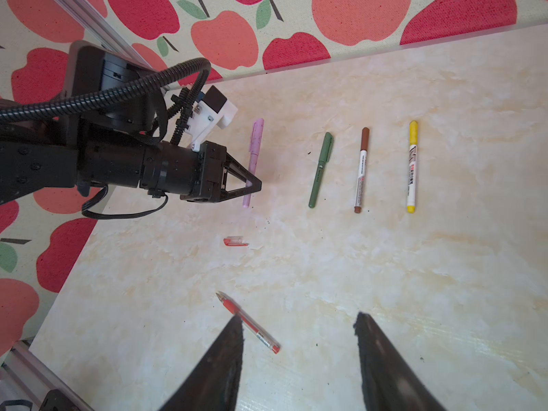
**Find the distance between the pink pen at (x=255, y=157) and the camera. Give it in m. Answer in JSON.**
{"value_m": 0.387}

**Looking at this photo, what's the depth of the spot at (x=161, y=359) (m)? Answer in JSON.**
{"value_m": 0.415}

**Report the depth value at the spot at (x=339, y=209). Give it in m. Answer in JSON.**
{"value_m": 0.358}

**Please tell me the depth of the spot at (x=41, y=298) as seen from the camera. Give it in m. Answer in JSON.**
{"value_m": 0.647}

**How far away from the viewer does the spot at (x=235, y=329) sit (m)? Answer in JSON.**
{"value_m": 0.087}

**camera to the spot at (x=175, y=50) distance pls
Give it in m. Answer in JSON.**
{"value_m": 0.671}

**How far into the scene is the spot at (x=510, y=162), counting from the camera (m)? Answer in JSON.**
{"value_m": 0.267}

